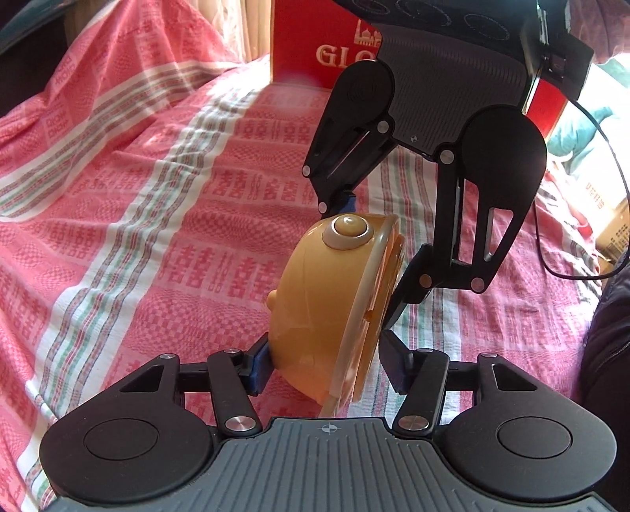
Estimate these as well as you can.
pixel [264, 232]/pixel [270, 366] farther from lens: pixel [264, 232]
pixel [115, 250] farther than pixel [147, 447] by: 0.185 m
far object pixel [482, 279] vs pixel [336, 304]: pixel [482, 279]
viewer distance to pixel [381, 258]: 0.109 m
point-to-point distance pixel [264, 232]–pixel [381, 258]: 0.159 m
